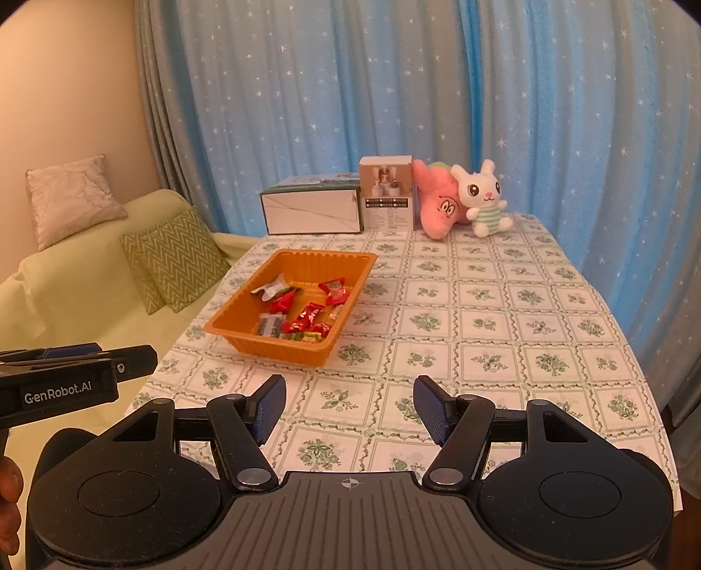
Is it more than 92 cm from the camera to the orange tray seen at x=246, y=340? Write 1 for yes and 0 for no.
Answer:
0
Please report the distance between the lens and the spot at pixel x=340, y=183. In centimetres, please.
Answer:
Depth: 84.6 cm.
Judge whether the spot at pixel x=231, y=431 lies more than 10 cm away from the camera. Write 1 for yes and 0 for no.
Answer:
0
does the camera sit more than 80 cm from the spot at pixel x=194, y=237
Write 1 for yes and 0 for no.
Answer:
1
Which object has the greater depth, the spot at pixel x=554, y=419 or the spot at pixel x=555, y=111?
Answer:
I'd go with the spot at pixel x=555, y=111.
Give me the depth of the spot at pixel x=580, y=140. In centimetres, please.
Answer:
Approximately 70.9 cm.
